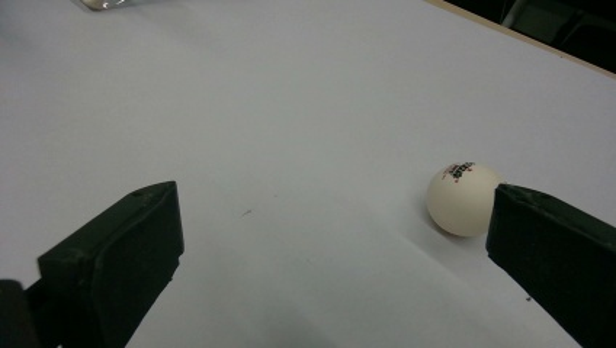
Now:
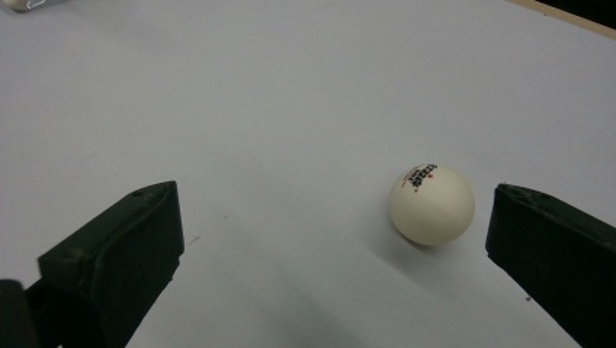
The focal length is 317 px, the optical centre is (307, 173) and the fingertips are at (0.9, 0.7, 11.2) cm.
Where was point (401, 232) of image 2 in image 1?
[436, 223]
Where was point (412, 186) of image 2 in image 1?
[452, 178]
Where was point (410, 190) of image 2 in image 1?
[450, 181]
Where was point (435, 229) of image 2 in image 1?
[471, 218]
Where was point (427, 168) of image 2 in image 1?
[466, 164]
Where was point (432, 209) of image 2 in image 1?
[469, 200]
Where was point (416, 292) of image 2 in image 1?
[448, 278]
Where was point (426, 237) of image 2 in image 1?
[462, 227]
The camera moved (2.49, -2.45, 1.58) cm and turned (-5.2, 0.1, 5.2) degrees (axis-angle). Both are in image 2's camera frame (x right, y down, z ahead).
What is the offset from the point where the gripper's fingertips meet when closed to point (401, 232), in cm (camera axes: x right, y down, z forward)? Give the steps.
Same point in image 1: (436, 223)
Lens distortion: small
With the camera's turn undone = (436, 223) rotated by (5.2, -0.1, -5.2) degrees = (437, 182)
Shift in y = 182 - 232 = -50 px
Pixels from centre = 182 - 173 = 9 px
Depth = (focal length * move down - pixels from centre * move ahead) / shift = (317 * (-2.45) - 9 * 1.58) / (-50) = (-776.65 - 14.22) / (-50) = -790.87 / (-50) = 15.8 cm
Right of the camera = (x - centre x) * depth / focal length = (401 - 307) * 15.8 / 317 = 4.7 cm
Down from the camera = (y - centre y) * depth / focal length = (232 - 173) * 15.8 / 317 = 2.9 cm
From the fingertips = (right, down, depth) - fingertips = (4.7, 2.9, 15.8) - (0.9, 0.7, 11.2) = (3.8, 2.2, 4.6) cm
Between the fingers? no
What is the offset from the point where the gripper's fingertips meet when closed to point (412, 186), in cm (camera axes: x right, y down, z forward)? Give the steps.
Same point in image 1: (452, 178)
Lens distortion: small
With the camera's turn undone = (452, 178) rotated by (5.2, -0.1, -5.2) degrees = (451, 136)
Shift in y = 136 - 186 = -50 px
Pixels from centre = 136 - 173 = -37 px
Depth = (focal length * move down - pixels from centre * move ahead) / shift = (317 * (-2.45) - (-37) * 1.58) / (-50) = (-776.65 - (-58.46)) / (-50) = -718.19 / (-50) = 14.4 cm
Right of the camera = (x - centre x) * depth / focal length = (412 - 307) * 14.4 / 317 = 4.8 cm
Down from the camera = (y - centre y) * depth / focal length = (186 - 173) * 14.4 / 317 = 0.6 cm
From the fingertips = (right, down, depth) - fingertips = (4.8, 0.6, 14.4) - (0.9, 0.7, 11.2) = (3.9, -0.1, 3.2) cm
Between the fingers? no
